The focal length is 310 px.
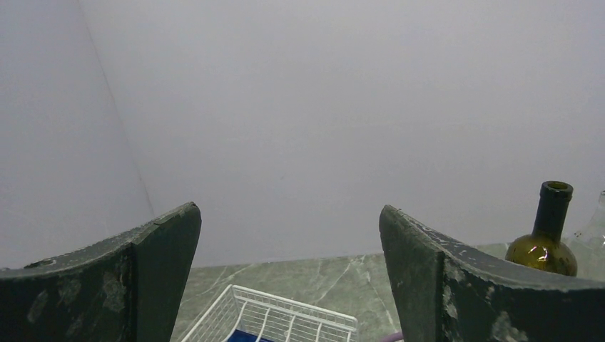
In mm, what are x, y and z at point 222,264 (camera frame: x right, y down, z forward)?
(-194, 227, 757)

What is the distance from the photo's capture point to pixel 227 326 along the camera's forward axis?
474 millimetres

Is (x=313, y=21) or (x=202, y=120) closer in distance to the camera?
(x=313, y=21)

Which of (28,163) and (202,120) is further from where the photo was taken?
(202,120)

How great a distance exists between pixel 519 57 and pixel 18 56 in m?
0.817

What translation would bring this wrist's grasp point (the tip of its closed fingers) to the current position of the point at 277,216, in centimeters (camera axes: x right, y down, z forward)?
(-5.0, 8.4, 56.0)

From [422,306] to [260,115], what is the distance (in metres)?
0.567

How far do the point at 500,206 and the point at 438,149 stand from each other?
0.208m

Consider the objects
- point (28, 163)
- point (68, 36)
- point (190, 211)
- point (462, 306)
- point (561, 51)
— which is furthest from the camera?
point (561, 51)

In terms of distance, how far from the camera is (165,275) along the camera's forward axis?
0.358ft

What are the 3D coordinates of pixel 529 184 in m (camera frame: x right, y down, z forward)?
(0.494, 0.025, 0.662)

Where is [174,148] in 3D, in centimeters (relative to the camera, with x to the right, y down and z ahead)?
(-27.3, -5.2, 65.9)

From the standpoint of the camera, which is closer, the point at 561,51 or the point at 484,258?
the point at 484,258

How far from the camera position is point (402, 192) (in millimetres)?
678

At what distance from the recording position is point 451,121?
0.619 metres

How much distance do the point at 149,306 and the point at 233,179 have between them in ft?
1.941

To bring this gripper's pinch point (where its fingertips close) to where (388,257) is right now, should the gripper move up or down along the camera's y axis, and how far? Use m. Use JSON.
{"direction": "down", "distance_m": 0.020}

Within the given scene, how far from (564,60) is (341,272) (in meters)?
0.603

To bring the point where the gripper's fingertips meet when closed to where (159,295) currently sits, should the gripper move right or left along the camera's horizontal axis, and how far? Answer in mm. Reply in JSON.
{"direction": "left", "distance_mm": 43}

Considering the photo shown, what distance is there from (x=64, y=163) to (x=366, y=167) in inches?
21.38

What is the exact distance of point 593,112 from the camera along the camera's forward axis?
0.603 meters

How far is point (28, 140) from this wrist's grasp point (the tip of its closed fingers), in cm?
46.4

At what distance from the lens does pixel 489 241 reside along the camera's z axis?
2.347 feet

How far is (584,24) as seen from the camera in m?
0.548

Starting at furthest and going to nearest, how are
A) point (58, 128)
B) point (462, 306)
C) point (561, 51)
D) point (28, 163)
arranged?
1. point (561, 51)
2. point (58, 128)
3. point (28, 163)
4. point (462, 306)

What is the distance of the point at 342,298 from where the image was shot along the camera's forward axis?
614mm

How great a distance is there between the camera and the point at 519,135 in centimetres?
62.4
